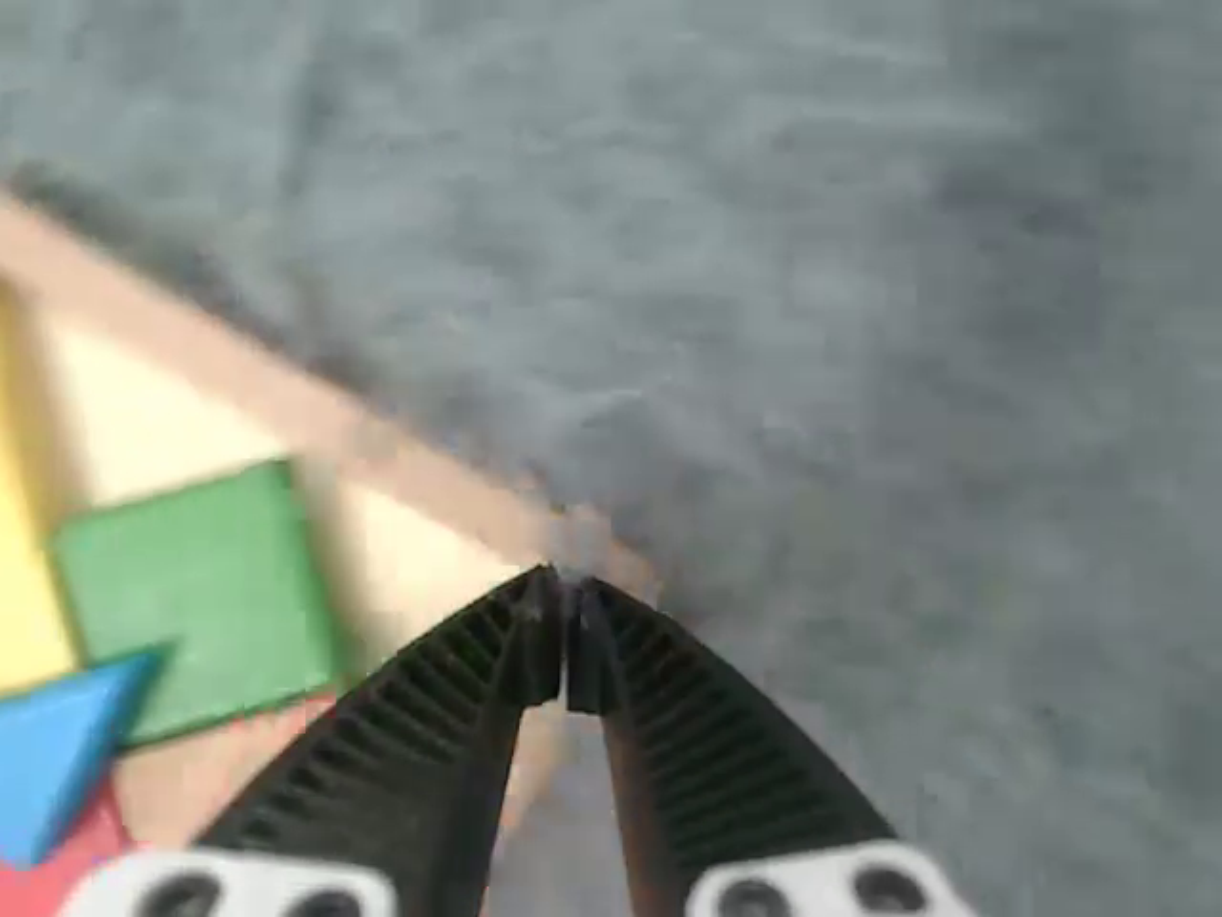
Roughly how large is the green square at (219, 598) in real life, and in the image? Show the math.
True size ~ 3.9 cm
Endpoints: (79, 640), (320, 569)
Size in the image = sqrt((320 - 79)**2 + (640 - 569)**2) = 251 px
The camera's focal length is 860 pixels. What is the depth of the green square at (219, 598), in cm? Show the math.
Distance from the camera = focal length * true size / size in the image = 860 * 3.9 / 251 = 13.4 cm
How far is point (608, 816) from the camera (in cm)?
15.0
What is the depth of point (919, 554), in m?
0.147
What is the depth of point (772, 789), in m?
0.088
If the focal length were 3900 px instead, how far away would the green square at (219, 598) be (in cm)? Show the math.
Distance from the camera = focal length * true size / size in the image = 3900 * 3.9 / 251 = 60.6 cm
